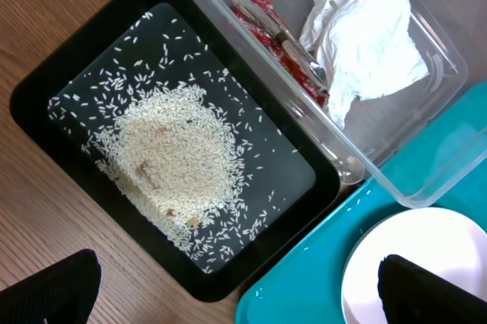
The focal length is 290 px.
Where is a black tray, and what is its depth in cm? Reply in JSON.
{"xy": [64, 66], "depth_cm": 27.1}
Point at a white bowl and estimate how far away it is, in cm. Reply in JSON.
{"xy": [431, 235], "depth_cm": 33.5}
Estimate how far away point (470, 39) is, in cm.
31.8
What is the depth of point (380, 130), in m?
0.318
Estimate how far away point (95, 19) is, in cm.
25.1
